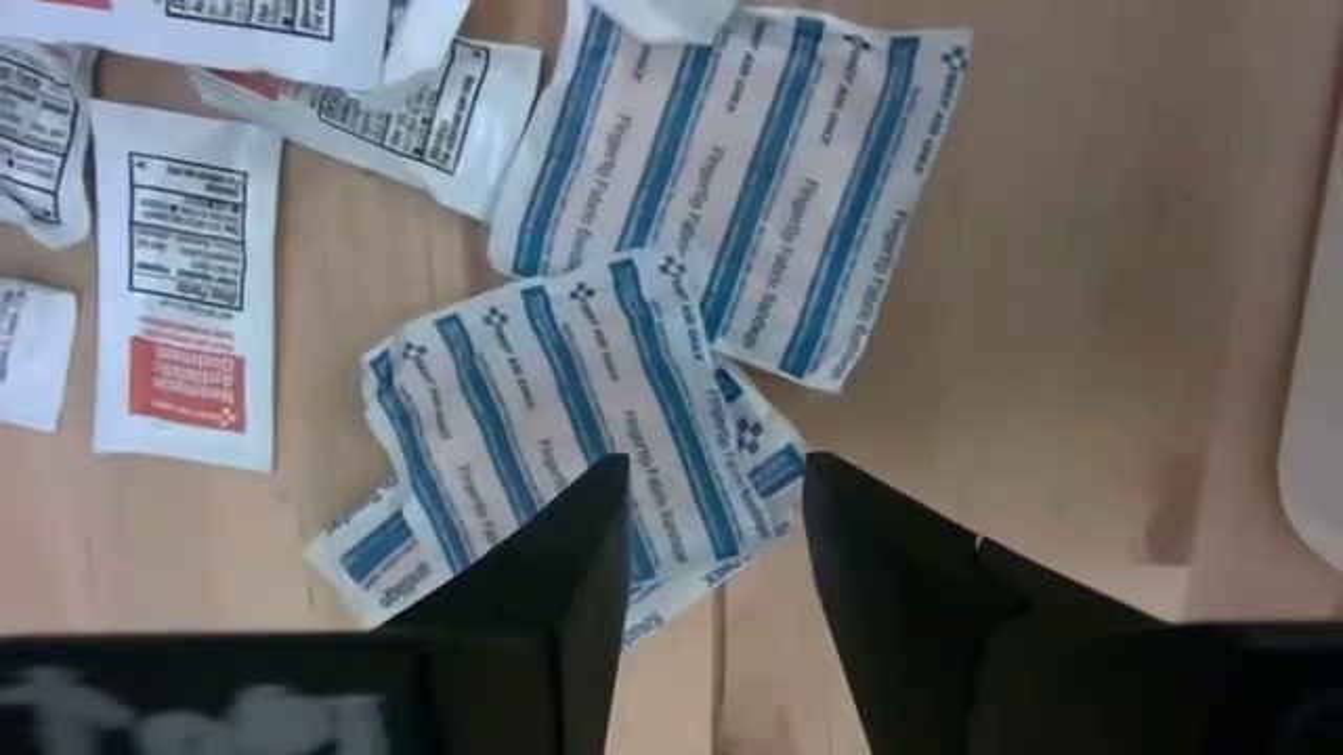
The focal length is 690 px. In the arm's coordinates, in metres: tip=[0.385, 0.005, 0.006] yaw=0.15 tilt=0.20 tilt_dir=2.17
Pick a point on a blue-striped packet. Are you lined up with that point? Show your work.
Blue-striped packet: at (590, 422)
Where the gripper would land: (732, 471)
Gap right in the image ≈ -0.025 m
Gap up in the image ≈ 0.009 m
Image right, in the arm's axes = (cos(yaw), sin(yaw)) = (cos(0.15), sin(0.15)) = (0.989, 0.149)
Image up, in the arm's axes = (-sin(yaw), cos(yaw)) = (-0.149, 0.989)
Move = gap right × image right + gap up × image up = -0.025 × (0.989, 0.149) + 0.009 × (-0.149, 0.989) = (-0.026, 0.005) m
New position = tip + move = (0.385, 0.005) + (-0.026, 0.005) = (0.359, 0.010) m
Length of the move = √((-0.026)² + 0.005²) = 0.026 m
Lined up (within 0.02 m)? 0.026 ≥ 0.02, so no
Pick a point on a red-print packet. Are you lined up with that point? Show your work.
Red-print packet: at (185, 296)
Where the gripper would land: (732, 471)
Gap right in the image ≈ -0.097 m
Gap up in the image ≈ 0.030 m
Image right, in the arm's axes = (cos(yaw), sin(yaw)) = (cos(0.15), sin(0.15)) = (0.989, 0.149)
Image up, in the arm's axes = (-sin(yaw), cos(yaw)) = (-0.149, 0.989)
Move = gap right × image right + gap up × image up = -0.097 × (0.989, 0.149) + 0.030 × (-0.149, 0.989) = (-0.100, 0.015) m
New position = tip + move = (0.385, 0.005) + (-0.100, 0.015) = (0.285, 0.020) m
Length of the move = √((-0.100)² + 0.015²) = 0.101 m
Lined up (within 0.02 m)? 0.101 ≥ 0.02, so no
